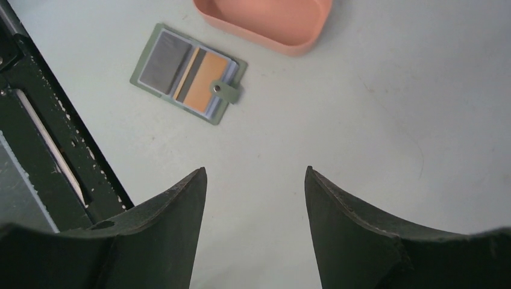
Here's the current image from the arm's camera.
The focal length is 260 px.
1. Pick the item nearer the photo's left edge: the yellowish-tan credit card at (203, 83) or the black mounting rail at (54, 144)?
the black mounting rail
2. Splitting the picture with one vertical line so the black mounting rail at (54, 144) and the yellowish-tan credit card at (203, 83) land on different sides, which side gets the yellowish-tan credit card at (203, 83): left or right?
right
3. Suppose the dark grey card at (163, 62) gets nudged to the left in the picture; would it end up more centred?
no
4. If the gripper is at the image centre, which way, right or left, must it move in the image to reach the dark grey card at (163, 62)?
left
